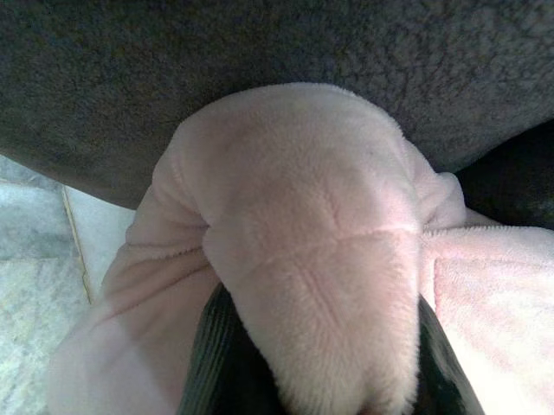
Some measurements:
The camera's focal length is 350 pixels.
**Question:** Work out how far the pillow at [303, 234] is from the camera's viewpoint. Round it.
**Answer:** about 5 centimeters

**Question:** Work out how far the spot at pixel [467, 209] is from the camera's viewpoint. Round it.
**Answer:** about 12 centimeters

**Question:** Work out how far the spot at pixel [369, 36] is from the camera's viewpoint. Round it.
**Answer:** about 7 centimeters

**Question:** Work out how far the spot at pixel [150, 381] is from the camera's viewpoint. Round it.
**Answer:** about 10 centimeters

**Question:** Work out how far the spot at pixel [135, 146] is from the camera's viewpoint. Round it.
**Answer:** about 12 centimeters

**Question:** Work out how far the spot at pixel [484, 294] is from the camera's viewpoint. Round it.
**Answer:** about 11 centimeters

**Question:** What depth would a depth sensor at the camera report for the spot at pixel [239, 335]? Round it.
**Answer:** about 6 centimeters

